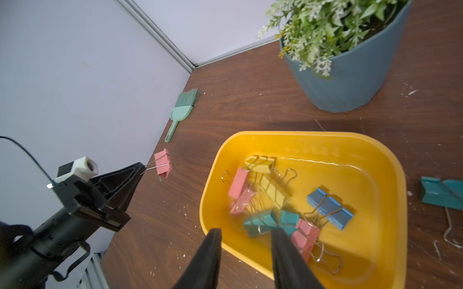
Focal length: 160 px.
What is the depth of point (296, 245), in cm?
21.4
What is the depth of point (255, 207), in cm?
28.3
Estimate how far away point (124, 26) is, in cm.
52.8
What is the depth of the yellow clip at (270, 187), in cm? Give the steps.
Actual size ~ 5.4 cm
Opposite edges: (261, 177), (285, 203)
Apparent size = sqrt((285 - 261)**2 + (203 - 177)**2) = 35 px
Distance from the camera = focal length * actual size / apparent size = 160 * 5.4 / 35 = 24.7 cm
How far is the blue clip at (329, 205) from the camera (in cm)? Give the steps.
Actual size ~ 2.8 cm
Opposite edges: (322, 216), (335, 199)
Apparent size = sqrt((335 - 322)**2 + (216 - 199)**2) = 21 px
Distance from the camera = focal length * actual size / apparent size = 160 * 2.8 / 21 = 21.3 cm
